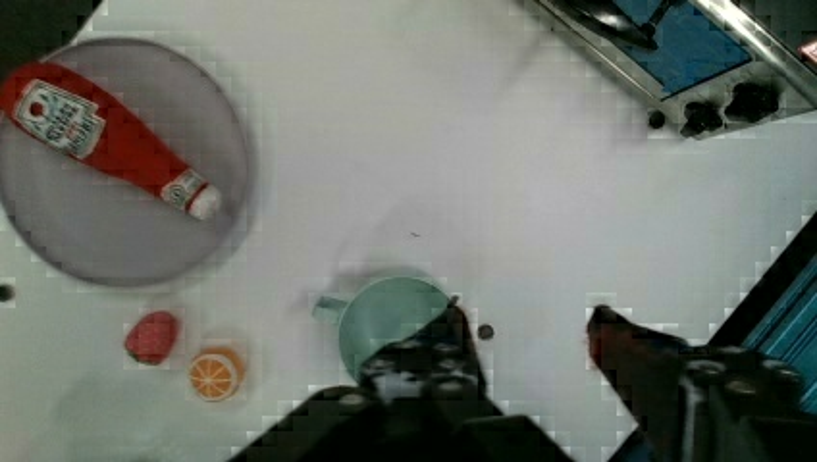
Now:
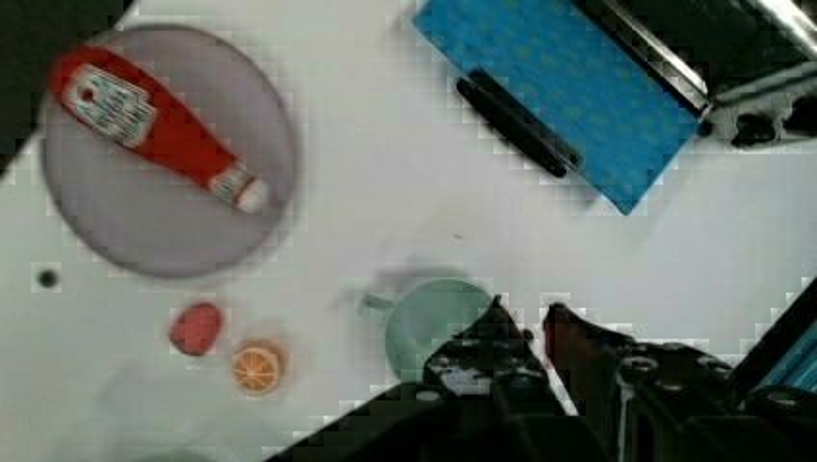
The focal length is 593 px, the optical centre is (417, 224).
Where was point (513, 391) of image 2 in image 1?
on the gripper
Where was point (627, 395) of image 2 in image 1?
on the gripper
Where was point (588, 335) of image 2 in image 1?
on the gripper
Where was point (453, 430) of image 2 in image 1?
on the gripper
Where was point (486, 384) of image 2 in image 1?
on the gripper
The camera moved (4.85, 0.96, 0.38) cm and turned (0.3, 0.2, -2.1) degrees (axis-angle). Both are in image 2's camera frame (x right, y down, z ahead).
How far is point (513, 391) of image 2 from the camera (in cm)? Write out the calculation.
In image 1: it moves with the camera, so can't triangulate
Estimated depth ≈ 10.7 cm
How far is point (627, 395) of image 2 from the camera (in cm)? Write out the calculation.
In image 1: it moves with the camera, so can't triangulate
Estimated depth ≈ 12.7 cm
